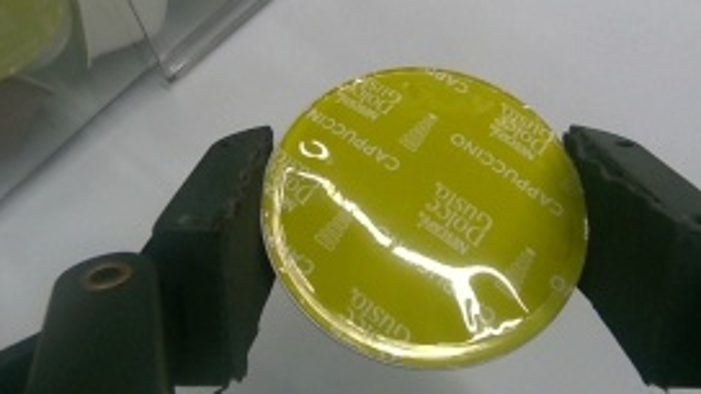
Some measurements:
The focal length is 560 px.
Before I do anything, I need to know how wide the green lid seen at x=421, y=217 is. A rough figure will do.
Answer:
About 5 cm.
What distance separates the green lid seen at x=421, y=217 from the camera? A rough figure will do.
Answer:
I'd estimate 9 cm.
